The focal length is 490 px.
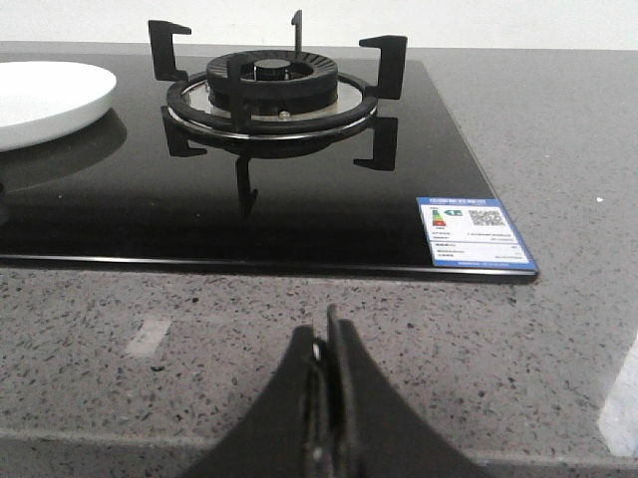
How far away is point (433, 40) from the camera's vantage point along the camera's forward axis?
66.7 centimetres

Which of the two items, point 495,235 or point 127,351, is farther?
point 495,235

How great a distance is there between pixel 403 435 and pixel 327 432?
23 mm

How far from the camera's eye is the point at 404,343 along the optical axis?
192 mm

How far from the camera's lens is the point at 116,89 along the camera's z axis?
1.527ft

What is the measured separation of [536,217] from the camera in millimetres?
276

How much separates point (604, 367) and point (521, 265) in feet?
0.186

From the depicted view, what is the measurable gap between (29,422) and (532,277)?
0.671 feet

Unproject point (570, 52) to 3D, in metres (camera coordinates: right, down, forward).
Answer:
(0.330, -0.227, 0.641)

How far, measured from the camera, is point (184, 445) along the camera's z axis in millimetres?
154

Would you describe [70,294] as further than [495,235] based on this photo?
No

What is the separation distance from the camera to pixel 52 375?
0.578 ft

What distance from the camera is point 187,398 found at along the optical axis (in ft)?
0.553

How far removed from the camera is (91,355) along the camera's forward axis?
185 mm

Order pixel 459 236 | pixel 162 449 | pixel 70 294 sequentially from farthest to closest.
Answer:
pixel 459 236, pixel 70 294, pixel 162 449

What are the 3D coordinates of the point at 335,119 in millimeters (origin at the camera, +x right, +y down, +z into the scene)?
(15, -81, 368)

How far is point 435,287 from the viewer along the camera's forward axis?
0.725 ft

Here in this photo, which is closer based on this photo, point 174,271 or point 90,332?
point 90,332

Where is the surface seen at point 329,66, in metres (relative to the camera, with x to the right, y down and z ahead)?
(0.011, -0.135, 0.412)

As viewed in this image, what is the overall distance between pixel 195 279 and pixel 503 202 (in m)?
0.182

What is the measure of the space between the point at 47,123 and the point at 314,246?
21.1 cm

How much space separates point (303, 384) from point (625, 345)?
16.5 centimetres

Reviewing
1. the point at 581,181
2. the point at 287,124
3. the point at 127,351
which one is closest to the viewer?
the point at 127,351
